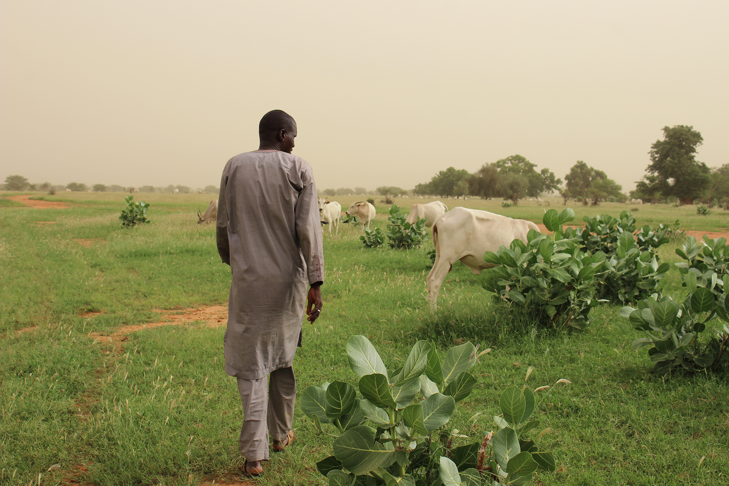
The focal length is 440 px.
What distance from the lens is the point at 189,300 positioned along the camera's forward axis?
7.10 m

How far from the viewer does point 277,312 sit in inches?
108

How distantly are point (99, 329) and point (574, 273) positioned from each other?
226 inches

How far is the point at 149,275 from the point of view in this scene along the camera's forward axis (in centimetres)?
868

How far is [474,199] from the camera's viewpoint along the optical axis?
5866cm

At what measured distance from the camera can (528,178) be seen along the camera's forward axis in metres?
67.0

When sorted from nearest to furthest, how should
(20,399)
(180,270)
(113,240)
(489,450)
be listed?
(489,450), (20,399), (180,270), (113,240)

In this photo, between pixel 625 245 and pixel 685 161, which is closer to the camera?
pixel 625 245

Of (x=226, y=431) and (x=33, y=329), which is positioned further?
(x=33, y=329)

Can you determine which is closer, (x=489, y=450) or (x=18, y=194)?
(x=489, y=450)

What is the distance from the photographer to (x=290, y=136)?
2.91 metres

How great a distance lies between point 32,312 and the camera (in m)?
6.02

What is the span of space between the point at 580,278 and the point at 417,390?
3.89m

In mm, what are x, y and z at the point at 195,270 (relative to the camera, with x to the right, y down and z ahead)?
(-3521, 566, 9094)

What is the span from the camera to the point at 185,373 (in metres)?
4.18

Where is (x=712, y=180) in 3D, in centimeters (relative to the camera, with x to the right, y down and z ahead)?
(3640, -653, 4559)

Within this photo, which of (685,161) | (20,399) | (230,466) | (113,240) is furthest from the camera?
(685,161)

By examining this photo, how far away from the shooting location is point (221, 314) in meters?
6.45

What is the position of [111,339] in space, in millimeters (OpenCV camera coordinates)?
(-3016, 1149, 5203)

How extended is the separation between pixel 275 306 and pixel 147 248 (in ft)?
32.6

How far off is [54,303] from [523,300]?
6.63 m

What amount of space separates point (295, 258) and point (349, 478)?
1.58m

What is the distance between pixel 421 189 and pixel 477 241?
7380 cm
